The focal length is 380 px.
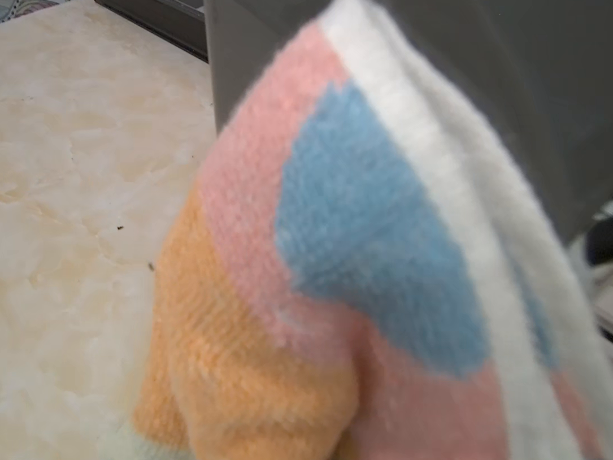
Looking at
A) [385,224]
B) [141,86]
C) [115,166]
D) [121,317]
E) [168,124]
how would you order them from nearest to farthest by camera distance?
[385,224] → [121,317] → [115,166] → [168,124] → [141,86]

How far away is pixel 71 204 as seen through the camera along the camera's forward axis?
254 millimetres

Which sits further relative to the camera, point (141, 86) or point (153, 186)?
point (141, 86)

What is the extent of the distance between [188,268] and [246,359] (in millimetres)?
17

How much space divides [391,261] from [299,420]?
30mm

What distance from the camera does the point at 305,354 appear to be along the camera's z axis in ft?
0.20

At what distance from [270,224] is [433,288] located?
2.5cm

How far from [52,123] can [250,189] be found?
1.117 ft

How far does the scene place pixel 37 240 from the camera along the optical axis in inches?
9.10

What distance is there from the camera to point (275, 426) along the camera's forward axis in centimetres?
6.3

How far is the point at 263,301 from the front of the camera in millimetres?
60

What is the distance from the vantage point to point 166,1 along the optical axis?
0.39 metres

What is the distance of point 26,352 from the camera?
0.19 m

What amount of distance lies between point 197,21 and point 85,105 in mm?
135

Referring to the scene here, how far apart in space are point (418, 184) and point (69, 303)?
0.723 ft

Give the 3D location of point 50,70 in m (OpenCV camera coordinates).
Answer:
(-0.262, -0.151, 0.364)

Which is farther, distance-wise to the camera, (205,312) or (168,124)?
(168,124)

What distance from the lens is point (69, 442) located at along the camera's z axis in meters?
0.16

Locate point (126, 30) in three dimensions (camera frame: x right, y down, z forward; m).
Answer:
(-0.214, -0.220, 0.433)

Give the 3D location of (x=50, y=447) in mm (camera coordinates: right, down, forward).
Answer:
(-118, 93, 160)

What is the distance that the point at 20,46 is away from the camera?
39.0cm

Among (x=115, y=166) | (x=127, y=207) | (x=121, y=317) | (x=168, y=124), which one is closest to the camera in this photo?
(x=121, y=317)

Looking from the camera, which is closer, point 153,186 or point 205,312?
point 205,312
